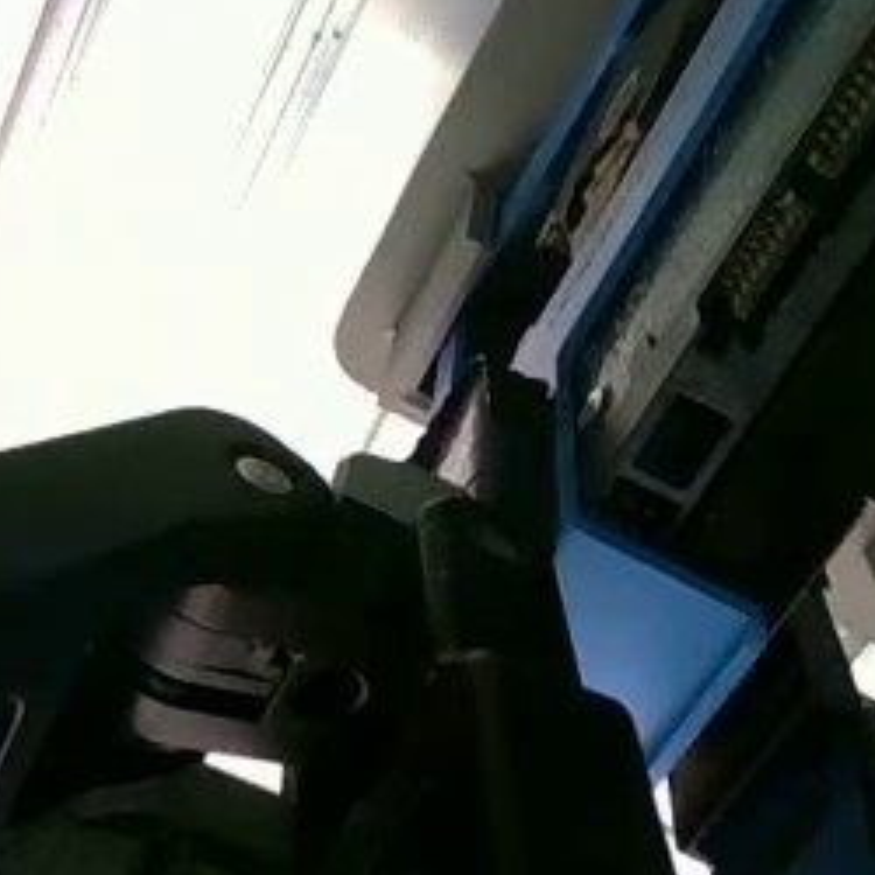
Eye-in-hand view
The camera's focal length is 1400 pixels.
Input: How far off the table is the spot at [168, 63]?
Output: Its height is 0.0 centimetres.
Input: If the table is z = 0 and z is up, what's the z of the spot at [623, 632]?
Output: It's 16.3 centimetres up.
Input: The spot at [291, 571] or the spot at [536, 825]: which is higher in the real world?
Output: It's the spot at [536, 825].
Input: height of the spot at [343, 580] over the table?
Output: Its height is 17.3 centimetres.
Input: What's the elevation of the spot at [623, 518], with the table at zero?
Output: Its height is 15.9 centimetres.
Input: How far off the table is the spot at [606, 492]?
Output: It's 15.8 centimetres up.
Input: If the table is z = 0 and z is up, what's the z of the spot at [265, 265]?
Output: Its height is 0.0 centimetres.
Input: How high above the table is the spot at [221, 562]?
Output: Its height is 17.9 centimetres.
